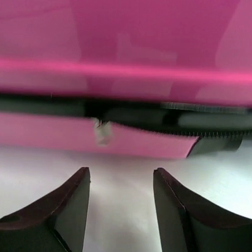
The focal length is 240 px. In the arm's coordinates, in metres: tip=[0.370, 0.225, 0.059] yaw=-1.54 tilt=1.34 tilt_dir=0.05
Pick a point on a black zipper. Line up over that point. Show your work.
Black zipper: pixel (213, 133)
Where the gripper would land: (126, 199)
Error right in the picture ≈ 0.049 m
Error up in the picture ≈ 0.009 m
Picture right, in the arm's axes = (cos(yaw), sin(yaw)) = (cos(-1.54), sin(-1.54)) = (0.031, -1.000)
Picture up, in the arm's axes = (-sin(yaw), cos(yaw)) = (1.000, 0.031)
Move = error right × picture right + error up × picture up = 0.049 × (0.031, -1.000) + 0.009 × (1.000, 0.031) = (0.011, -0.049) m
New position = tip + move = (0.370, 0.225) + (0.011, -0.049) = (0.381, 0.176) m
Length of the move = √(0.011² + (-0.049)²) = 0.050 m
Lined up already (within 0.02 m)? 0.050 ≥ 0.02, so no
